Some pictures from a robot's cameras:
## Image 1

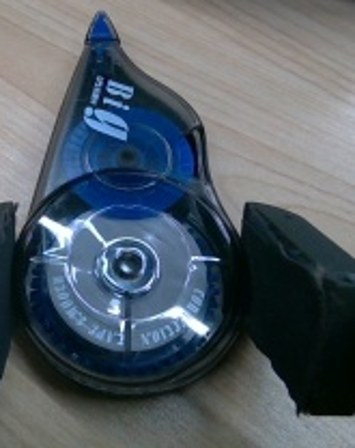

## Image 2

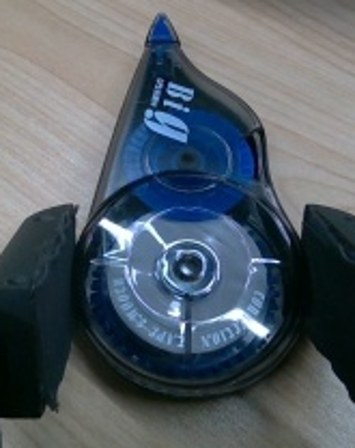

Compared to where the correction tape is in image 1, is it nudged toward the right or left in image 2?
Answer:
right
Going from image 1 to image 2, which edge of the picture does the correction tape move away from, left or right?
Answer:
left
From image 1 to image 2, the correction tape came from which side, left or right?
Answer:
left
